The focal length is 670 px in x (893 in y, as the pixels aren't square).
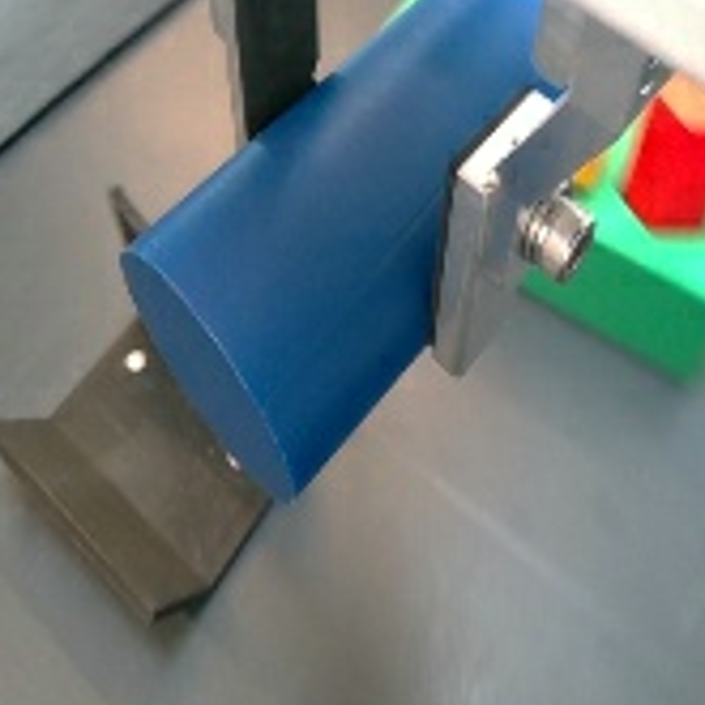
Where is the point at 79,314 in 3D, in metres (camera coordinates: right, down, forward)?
(-0.162, -0.017, 0.391)

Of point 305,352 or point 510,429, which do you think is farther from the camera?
point 510,429

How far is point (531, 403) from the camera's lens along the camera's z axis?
1.175 feet

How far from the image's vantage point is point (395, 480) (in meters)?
0.34

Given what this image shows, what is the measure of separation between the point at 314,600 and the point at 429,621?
0.176 feet

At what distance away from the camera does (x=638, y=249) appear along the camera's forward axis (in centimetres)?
34.1

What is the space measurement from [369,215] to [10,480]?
29.2 cm

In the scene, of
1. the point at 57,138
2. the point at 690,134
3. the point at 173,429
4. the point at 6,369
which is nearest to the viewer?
the point at 690,134

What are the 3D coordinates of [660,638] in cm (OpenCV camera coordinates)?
(13.7, 9.6, 29.9)

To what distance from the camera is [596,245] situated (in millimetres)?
347

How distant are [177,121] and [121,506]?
0.23 metres

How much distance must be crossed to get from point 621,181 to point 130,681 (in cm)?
31.0

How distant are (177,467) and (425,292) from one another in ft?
0.77

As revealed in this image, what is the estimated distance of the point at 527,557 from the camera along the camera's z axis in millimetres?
318

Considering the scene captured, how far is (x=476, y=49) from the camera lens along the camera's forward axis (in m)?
0.14

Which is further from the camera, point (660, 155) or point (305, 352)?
point (660, 155)

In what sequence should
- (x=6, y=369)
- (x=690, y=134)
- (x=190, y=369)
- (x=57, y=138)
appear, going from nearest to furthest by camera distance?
(x=190, y=369) → (x=690, y=134) → (x=6, y=369) → (x=57, y=138)

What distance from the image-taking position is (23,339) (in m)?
0.38

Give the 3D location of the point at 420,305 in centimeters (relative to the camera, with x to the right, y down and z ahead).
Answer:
(1.3, -0.7, 13.0)

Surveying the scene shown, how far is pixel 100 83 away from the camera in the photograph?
490 mm

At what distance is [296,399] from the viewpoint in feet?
0.37

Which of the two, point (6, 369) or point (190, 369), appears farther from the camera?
point (6, 369)

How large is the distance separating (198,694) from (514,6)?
0.25 meters
